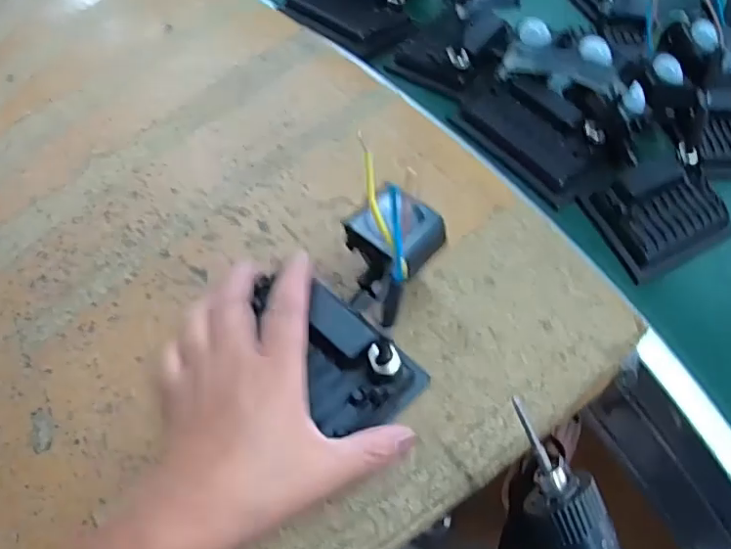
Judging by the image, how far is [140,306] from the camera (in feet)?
1.114

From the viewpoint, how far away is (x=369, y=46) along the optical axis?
464mm

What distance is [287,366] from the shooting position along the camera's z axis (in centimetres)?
26.2

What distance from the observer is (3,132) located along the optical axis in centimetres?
44.2

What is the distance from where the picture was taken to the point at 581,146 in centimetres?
39.7

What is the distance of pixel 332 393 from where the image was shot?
285 millimetres

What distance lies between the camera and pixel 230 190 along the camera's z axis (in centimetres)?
37.9

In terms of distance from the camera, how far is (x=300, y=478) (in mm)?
241

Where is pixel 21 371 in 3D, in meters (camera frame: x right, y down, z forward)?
(-0.210, 0.055, 0.322)

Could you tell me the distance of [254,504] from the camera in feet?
0.745
